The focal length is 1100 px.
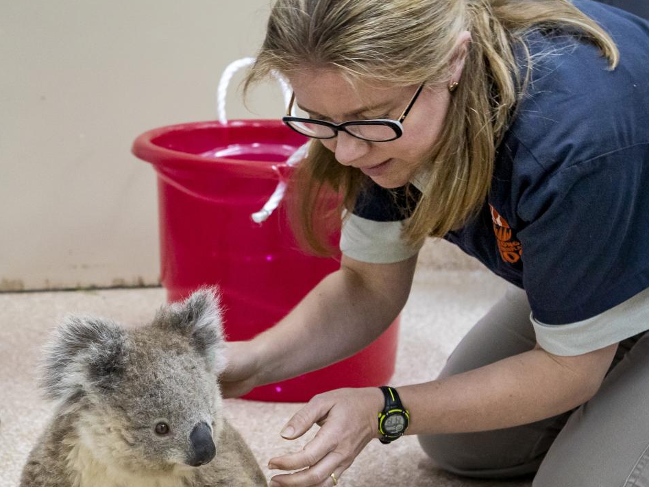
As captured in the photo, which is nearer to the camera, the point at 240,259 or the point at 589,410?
the point at 589,410

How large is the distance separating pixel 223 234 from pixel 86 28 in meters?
0.93

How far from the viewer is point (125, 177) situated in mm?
3020

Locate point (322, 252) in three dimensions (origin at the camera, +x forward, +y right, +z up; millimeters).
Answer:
(1790, -4, -15)

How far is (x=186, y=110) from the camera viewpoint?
9.89 feet

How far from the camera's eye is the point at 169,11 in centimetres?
293

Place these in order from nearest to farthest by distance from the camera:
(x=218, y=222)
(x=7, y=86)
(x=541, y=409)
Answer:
1. (x=541, y=409)
2. (x=218, y=222)
3. (x=7, y=86)

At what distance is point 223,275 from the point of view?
2293 mm

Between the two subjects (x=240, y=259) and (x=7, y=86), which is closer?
(x=240, y=259)

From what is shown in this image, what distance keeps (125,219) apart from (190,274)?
2.57 ft

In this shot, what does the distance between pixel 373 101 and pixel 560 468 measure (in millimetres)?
721

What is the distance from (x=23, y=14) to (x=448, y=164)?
177 cm

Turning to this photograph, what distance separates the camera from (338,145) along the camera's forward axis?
137 centimetres

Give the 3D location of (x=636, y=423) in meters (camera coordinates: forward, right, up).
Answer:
(1.69, 0.47, -0.27)

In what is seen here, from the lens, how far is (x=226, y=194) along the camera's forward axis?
222 cm

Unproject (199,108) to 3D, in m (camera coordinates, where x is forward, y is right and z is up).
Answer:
(3.02, -0.34, 0.37)

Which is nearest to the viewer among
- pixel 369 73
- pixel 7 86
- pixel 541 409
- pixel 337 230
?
pixel 369 73

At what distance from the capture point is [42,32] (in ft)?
9.39

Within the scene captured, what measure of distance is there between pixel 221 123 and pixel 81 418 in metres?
1.26

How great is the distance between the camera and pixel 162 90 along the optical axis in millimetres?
2978

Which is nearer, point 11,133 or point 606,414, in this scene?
point 606,414

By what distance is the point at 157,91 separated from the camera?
298 cm

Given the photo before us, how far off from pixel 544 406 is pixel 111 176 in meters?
1.75
